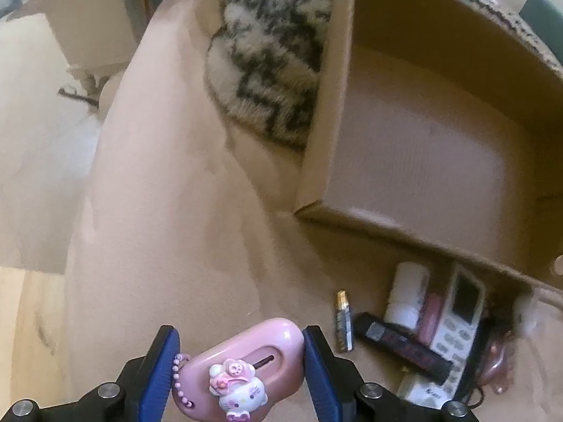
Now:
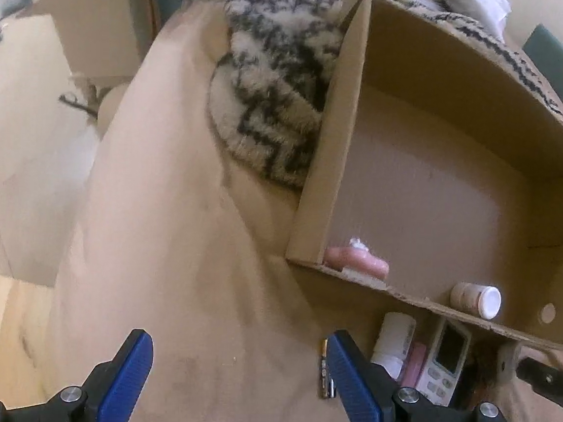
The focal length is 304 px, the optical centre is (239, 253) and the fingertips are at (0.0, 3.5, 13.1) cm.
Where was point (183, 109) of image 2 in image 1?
[183, 80]
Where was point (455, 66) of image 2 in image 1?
[447, 23]
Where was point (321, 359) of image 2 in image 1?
[336, 312]
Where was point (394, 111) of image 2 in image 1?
[391, 69]
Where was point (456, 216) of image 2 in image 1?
[461, 166]
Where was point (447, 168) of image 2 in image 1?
[449, 123]
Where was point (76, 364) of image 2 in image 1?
[92, 345]
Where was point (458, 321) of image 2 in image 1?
[472, 268]
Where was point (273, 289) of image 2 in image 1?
[283, 244]
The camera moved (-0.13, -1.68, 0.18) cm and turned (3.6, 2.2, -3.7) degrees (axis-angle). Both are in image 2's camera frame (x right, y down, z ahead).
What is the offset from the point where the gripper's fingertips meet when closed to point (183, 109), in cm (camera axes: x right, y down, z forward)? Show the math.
Match in image 1: (183, 80)
Lens distortion: too large to triangulate
Depth by eye: about 26.9 cm
Right of the camera: about -5.4 cm
Down from the camera: about -14.0 cm
Offset = (right, down, depth) - fingertips = (-5.4, -14.0, 26.9) - (0.0, 3.5, 13.1) = (-5.4, -17.5, 13.8) cm
Between the fingers? no
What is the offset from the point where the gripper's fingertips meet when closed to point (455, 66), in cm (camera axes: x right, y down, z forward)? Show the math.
Match in image 1: (447, 23)
Lens distortion: too large to triangulate
Depth by eye: about 15.3 cm
Right of the camera: about 16.3 cm
Down from the camera: about -14.1 cm
Offset = (right, down, depth) - fingertips = (16.3, -14.1, 15.3) - (0.0, 3.5, 13.1) = (16.3, -17.6, 2.2) cm
Between the fingers? no
